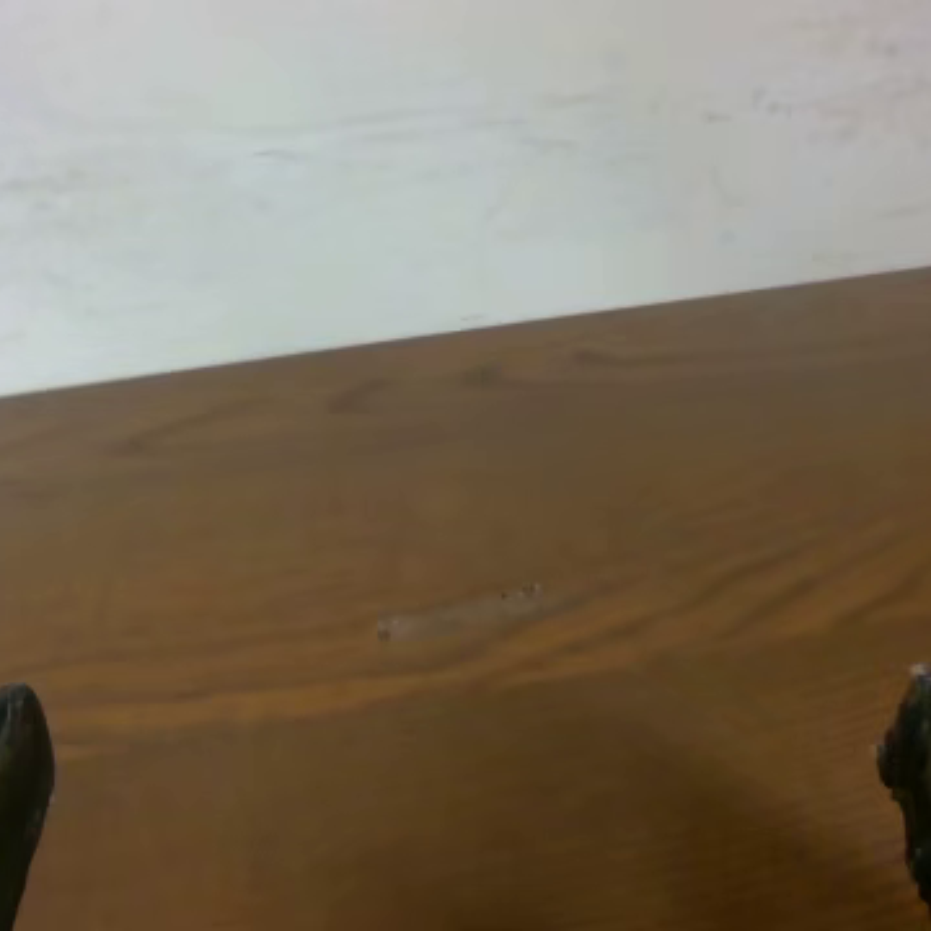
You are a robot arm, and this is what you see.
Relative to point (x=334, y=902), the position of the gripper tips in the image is higher.
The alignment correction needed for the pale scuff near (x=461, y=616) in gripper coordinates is 2 mm right and 138 mm down.
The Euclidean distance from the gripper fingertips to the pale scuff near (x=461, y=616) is 266 mm.
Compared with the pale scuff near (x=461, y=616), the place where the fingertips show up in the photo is lower.
